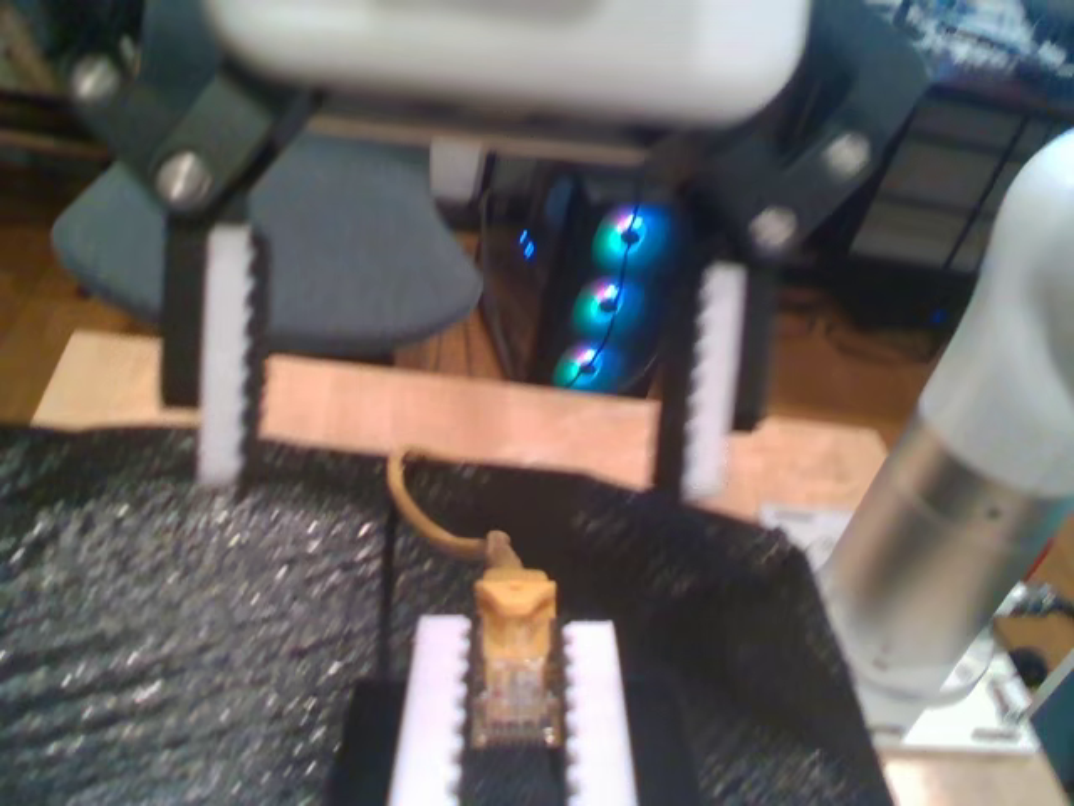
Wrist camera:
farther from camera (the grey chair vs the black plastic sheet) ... the grey chair
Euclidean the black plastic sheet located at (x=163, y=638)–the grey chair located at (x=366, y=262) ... 94.0cm
